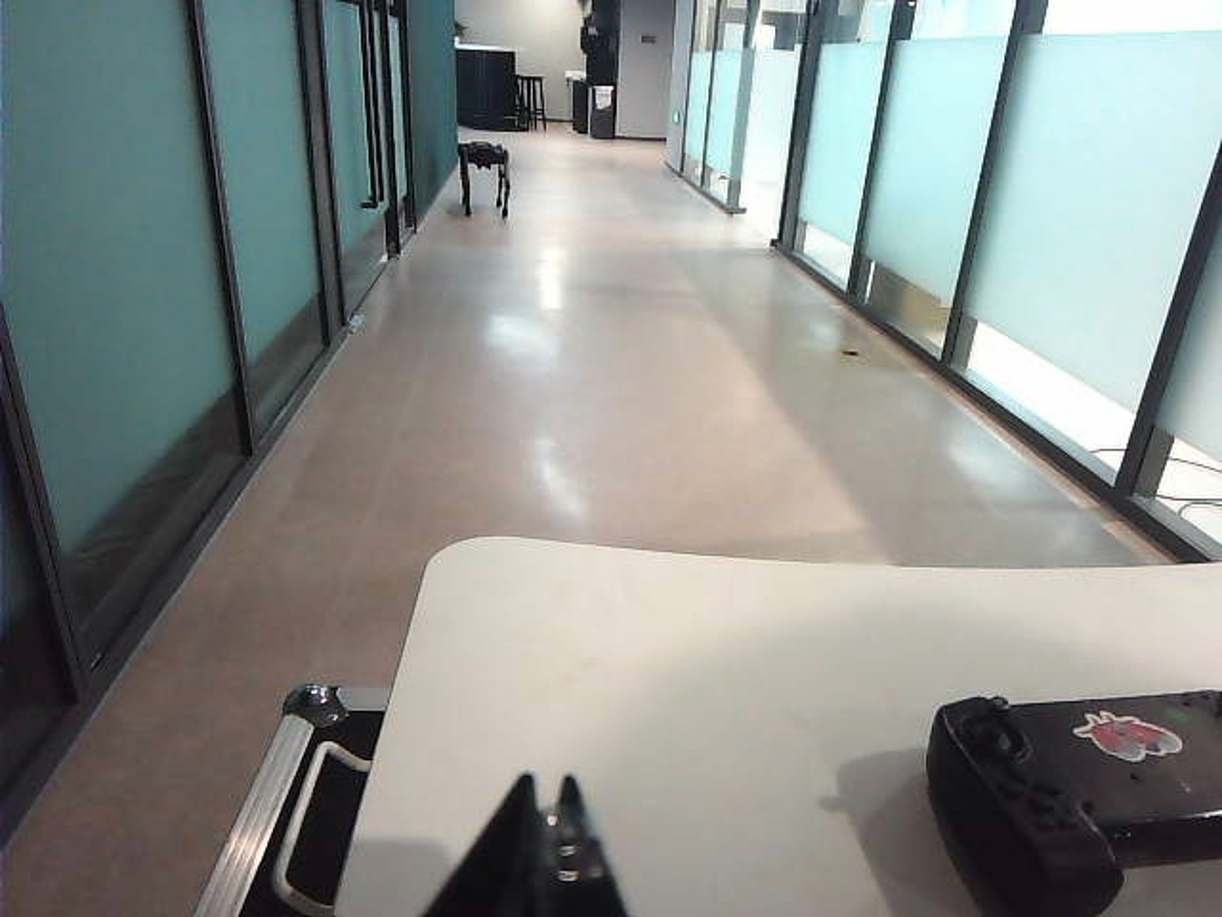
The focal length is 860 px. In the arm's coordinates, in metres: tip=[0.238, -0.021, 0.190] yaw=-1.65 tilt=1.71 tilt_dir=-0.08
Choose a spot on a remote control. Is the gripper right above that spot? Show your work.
Remote control: pixel (1079, 788)
Where the gripper would land: below the image
Offset right in the image ~ 0.208 m
Offset up in the image ~ 0.234 m
Image right, in the arm's axes = (cos(yaw), sin(yaw)) = (cos(-1.65), sin(-1.65)) = (-0.079, -0.997)
Image up, in the arm's axes = (-sin(yaw), cos(yaw)) = (0.997, -0.079)
Move = offset right * image right + offset up * image up = 0.208 * (-0.079, -0.997) + 0.234 * (0.997, -0.079) = (0.217, -0.226) m
New position = tip + move = (0.238, -0.021) + (0.217, -0.226) = (0.455, -0.247) m
Length of the move = sqrt(0.217**2 + (-0.226)**2) = 0.313 m
Lined up (within 0.02 m)? 0.313 >= 0.02, so no
